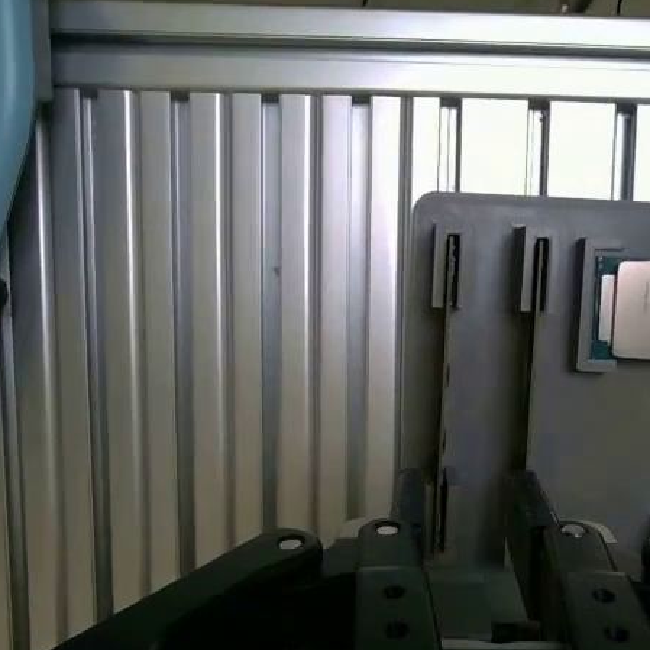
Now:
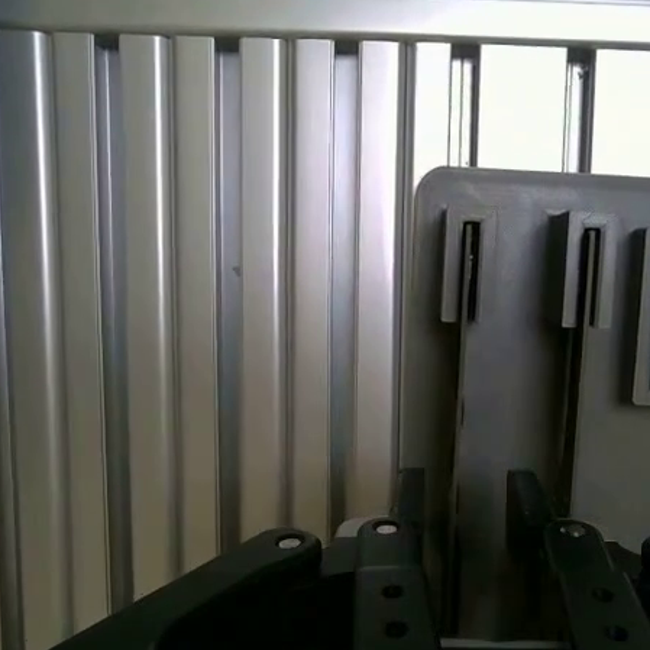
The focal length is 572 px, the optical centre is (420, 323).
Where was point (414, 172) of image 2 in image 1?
[412, 195]
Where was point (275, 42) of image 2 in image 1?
[307, 97]
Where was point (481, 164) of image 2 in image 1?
[463, 189]
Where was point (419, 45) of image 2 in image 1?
[415, 99]
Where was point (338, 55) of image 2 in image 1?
[354, 106]
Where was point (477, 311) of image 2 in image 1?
[458, 300]
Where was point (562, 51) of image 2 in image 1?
[524, 102]
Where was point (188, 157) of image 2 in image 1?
[240, 184]
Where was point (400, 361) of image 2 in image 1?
[401, 339]
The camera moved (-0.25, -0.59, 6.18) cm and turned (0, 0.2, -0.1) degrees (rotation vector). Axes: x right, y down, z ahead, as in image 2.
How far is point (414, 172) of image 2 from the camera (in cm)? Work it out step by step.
Same point in image 1: (412, 195)
Lens distortion: small
Without the rotation = (412, 195) rotated by (0, -0.2, 0.1) degrees = (410, 195)
Shift in y = 195 - 172 = 23 px
Pixels from centre = 195 - 323 = -128 px
Depth = (focal length * move down - pixels from centre * move ahead) / shift = (572 * (-0.59) - (-128) * 6.18) / 23 = (-337.48 - (-791.04)) / 23 = 453.56 / 23 = 19.7 cm
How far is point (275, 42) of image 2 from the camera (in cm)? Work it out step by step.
Same point in image 1: (307, 97)
Lens distortion: small
Without the rotation = (307, 97) rotated by (0, -0.2, 0.1) degrees = (305, 97)
Shift in y = 97 - 42 = 55 px
Pixels from centre = 97 - 323 = -226 px
Depth = (focal length * move down - pixels from centre * move ahead) / shift = (572 * (-0.59) - (-226) * 6.18) / 55 = (-337.48 - (-1396.68)) / 55 = 1059.2 / 55 = 19.3 cm
